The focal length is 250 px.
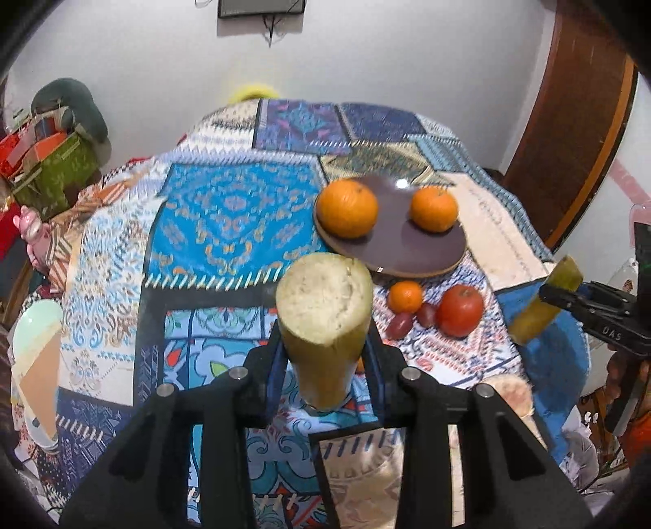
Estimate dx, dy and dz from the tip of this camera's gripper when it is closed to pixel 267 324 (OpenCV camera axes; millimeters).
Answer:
(-51, 19, 78)

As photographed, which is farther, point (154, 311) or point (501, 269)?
point (501, 269)

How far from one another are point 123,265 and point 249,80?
1207 millimetres

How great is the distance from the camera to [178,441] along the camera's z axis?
49 mm

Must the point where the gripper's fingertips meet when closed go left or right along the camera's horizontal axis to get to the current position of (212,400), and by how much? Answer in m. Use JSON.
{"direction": "left", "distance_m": 0.034}

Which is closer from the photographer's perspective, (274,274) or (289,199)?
(274,274)

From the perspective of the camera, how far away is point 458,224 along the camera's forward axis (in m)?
0.30

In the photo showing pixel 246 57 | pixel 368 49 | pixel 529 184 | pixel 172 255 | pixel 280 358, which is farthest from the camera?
pixel 529 184

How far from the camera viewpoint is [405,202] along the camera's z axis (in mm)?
337

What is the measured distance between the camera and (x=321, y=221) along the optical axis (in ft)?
0.88

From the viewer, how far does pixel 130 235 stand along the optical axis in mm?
217

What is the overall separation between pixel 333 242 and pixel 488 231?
0.851 feet

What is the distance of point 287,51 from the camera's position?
2.940ft

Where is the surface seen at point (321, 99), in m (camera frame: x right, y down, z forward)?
(-0.029, -0.885, 1.150)

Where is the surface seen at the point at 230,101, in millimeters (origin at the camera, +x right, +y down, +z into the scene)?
(-491, -818, 1013)

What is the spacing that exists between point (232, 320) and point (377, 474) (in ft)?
0.57

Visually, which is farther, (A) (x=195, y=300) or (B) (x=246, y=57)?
(B) (x=246, y=57)

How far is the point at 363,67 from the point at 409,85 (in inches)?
12.29

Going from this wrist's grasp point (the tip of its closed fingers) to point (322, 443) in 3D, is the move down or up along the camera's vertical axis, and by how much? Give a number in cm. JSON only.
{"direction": "down", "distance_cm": 9.7}

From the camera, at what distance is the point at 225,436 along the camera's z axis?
49 mm

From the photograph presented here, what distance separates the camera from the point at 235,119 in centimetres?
43.6

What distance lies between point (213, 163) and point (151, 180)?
0.11 m

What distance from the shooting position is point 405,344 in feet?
0.69

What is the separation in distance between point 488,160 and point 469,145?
33.9 cm

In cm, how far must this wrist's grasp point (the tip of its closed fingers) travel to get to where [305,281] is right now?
5.6

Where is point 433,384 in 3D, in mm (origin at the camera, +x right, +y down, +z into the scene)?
(35, 40, 70)

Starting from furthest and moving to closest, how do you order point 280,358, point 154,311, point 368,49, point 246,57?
point 368,49 > point 246,57 > point 154,311 > point 280,358
